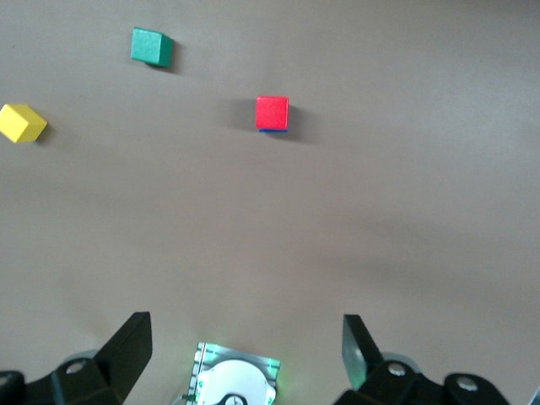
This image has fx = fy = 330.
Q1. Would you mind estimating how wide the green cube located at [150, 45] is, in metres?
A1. around 0.064 meters

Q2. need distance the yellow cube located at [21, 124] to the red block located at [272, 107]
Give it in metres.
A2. around 0.448 meters

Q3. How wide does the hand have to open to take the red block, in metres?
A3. around 0.053 meters

